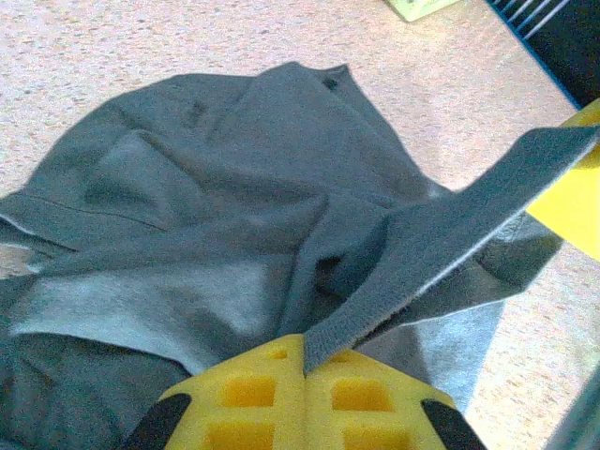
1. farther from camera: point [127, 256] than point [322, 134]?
no
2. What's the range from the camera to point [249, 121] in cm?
26.5 centimetres
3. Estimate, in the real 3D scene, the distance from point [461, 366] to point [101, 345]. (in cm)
17.3 centimetres
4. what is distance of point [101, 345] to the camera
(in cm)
16.1 centimetres
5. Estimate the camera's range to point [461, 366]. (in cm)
18.4 centimetres
